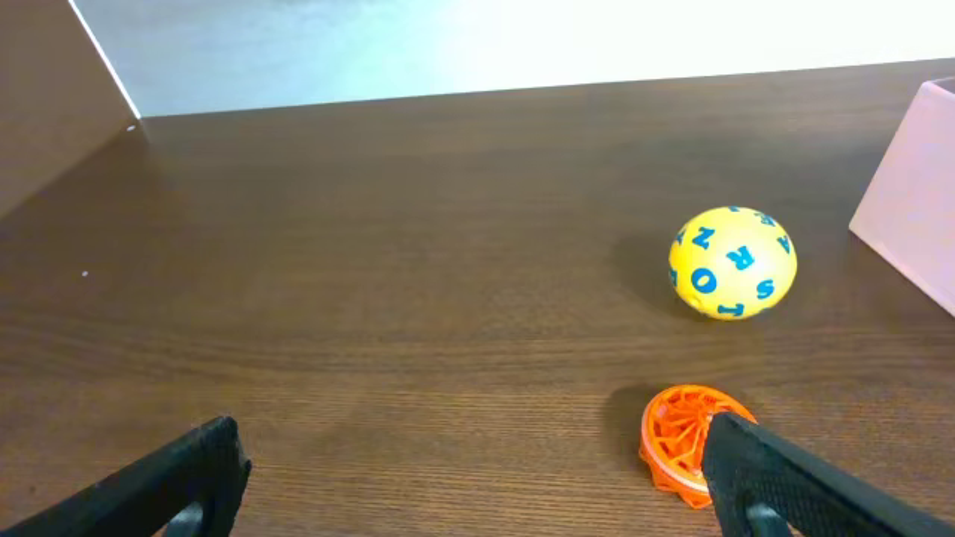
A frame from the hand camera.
Left/right offset of the orange toy at pixel column 684, row 404 with respect to the end effector? Answer in cm. A rough figure will do. Format: JSON Positive means left. -> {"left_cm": -10}
Relative to the gripper, how far over to the left or right is the yellow ball at pixel column 731, row 251? Answer in cm. A rough figure will do. Format: JSON Count left as positive. -> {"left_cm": -13}
how far forward must the claw go to be level with the yellow ball at pixel column 731, row 251
Answer in cm. A rough figure will do. Format: JSON -> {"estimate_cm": 16}
